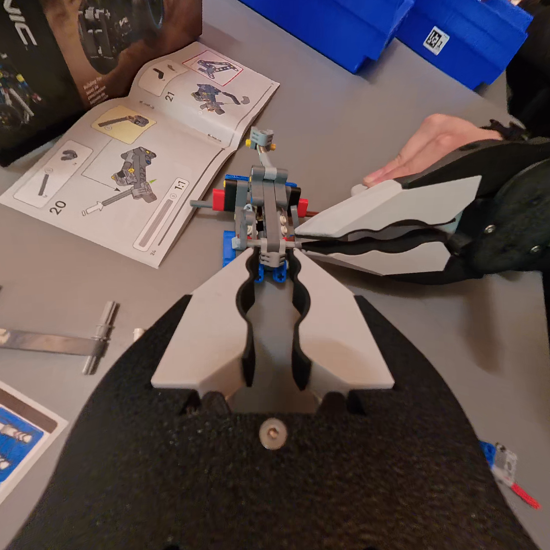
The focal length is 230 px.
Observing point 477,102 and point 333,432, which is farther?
point 477,102

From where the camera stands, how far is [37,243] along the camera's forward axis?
5.54 inches

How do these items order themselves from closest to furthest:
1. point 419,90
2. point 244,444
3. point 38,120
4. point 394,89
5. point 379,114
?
point 244,444
point 38,120
point 379,114
point 394,89
point 419,90

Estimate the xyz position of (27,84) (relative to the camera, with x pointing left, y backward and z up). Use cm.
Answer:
(14.7, -13.7, 11.3)

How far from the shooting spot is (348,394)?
0.063m

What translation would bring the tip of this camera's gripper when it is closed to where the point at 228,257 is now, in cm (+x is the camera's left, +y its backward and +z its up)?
(3.2, -0.6, -0.2)

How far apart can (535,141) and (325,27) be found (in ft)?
1.102

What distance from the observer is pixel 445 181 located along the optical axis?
0.124m

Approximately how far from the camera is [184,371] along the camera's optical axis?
6.7 centimetres

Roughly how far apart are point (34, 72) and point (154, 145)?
0.223ft

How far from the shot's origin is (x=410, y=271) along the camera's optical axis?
162 mm

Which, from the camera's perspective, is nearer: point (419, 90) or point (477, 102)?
point (419, 90)

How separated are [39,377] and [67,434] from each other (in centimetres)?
3.2

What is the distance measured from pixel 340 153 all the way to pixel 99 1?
0.219 metres

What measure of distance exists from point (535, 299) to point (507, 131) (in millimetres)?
350

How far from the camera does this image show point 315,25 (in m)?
0.313

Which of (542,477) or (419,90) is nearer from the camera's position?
(542,477)

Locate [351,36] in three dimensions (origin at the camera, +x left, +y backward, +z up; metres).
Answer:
(-0.101, -0.305, 0.315)

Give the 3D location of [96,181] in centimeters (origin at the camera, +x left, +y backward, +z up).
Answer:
(12.4, -16.1, 6.5)

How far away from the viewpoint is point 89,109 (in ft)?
0.583

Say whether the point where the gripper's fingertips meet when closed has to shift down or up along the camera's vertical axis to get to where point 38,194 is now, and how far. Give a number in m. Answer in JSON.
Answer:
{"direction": "up", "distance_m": 0.038}

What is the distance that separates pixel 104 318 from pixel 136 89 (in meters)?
0.204

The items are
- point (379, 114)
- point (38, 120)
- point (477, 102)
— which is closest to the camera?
point (38, 120)

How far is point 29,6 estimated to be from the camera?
122mm

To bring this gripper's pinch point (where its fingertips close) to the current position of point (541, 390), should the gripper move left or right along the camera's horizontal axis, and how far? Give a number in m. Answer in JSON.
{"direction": "right", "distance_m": 0.229}

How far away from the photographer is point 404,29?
509mm

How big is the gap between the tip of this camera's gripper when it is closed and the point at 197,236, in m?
0.062
